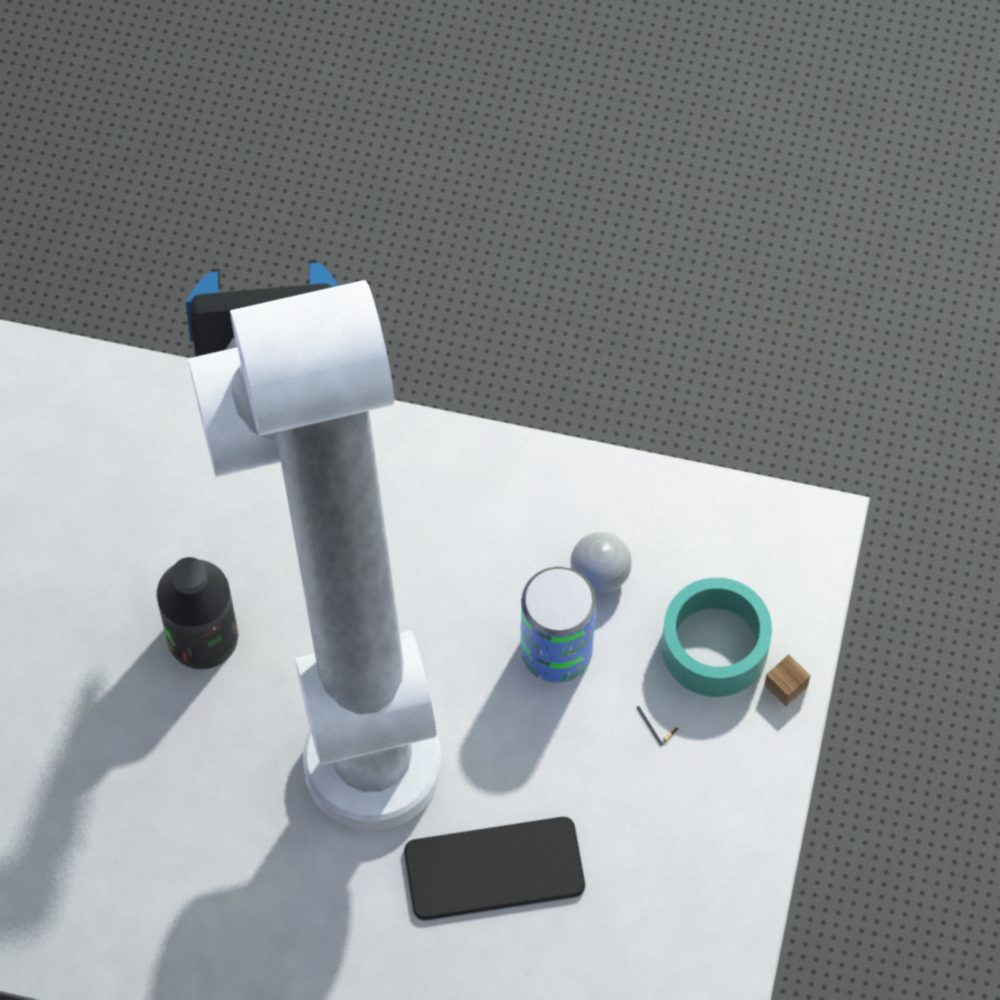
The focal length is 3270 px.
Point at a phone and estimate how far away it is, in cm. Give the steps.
Pixel: (494, 868)
Opposite edges: (409, 881), (579, 855)
Apparent span = √((579 − 409)² + (881 − 855)²) = 172 px
True span ≈ 15.2 cm
Depth = focal length × true span ÷ apparent span = 3270 × 15.2 ÷ 172 = 289.0 cm
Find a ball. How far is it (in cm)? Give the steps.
Pixel: (602, 561)
Opposite edges: (581, 538), (624, 581)
Apparent span = √((624 − 581)² + (581 − 538)²) = 61 px
True span ≈ 5.5 cm
Depth = focal length × true span ÷ apparent span = 3270 × 5.5 ÷ 61 = 294.8 cm
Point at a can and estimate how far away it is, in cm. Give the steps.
Pixel: (557, 624)
Opposite edges: (521, 624), (594, 625)
Apparent span = √((594 − 521)² + (625 − 624)²) = 73 px
True span ≈ 6.4 cm
Depth = focal length × true span ÷ apparent span = 3270 × 6.4 ÷ 73 = 286.7 cm
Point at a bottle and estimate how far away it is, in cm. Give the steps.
Pixel: (197, 613)
Opposite edges: (162, 620), (232, 605)
Apparent span = √((232 − 162)² + (620 − 605)²) = 72 px
True span ≈ 6.2 cm
Depth = focal length × true span ÷ apparent span = 3270 × 6.2 ÷ 72 = 281.6 cm
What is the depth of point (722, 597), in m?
2.972
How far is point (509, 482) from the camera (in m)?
3.050
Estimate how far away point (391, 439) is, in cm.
306.8
